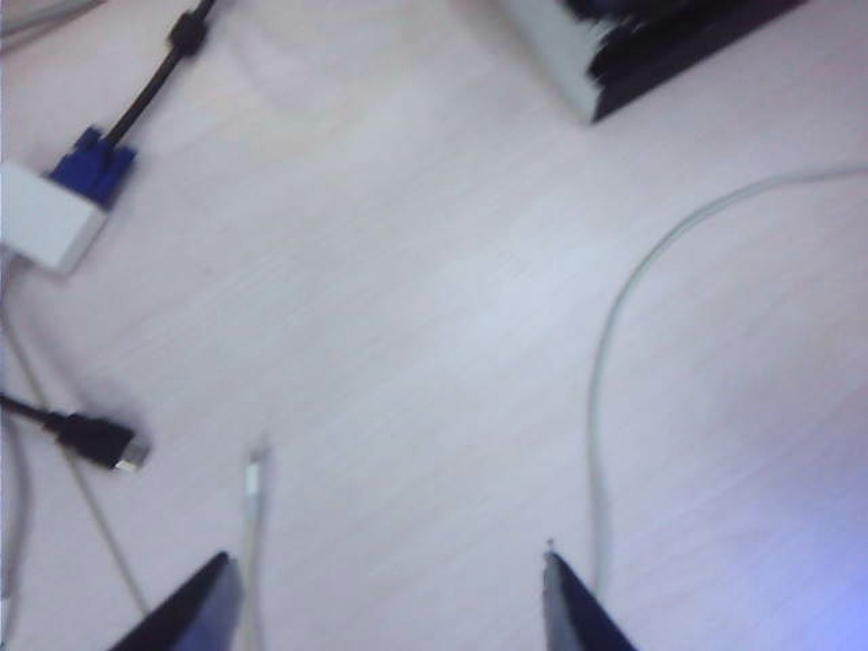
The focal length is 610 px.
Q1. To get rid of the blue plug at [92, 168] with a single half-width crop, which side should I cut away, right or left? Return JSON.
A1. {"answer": "left"}

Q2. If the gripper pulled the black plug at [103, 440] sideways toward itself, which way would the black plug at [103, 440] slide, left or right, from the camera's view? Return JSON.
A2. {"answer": "right"}

